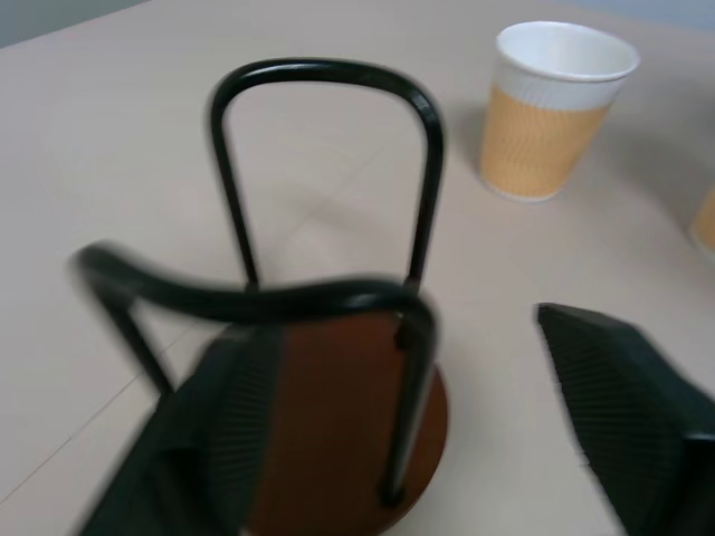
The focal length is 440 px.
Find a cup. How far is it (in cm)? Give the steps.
Position in the image: (542, 134)
Edge pixels: (493, 75), (593, 135)
Size in pixels = sqrt((593 - 493)^2 + (135 - 75)^2) = 117 px
Actual size: about 6.6 cm
Distance = focal length * actual size / size in pixels = 440 * 6.6 / 117 = 24.8 cm
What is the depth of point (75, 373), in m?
0.20
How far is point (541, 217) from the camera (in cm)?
27.5
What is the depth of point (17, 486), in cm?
16.8
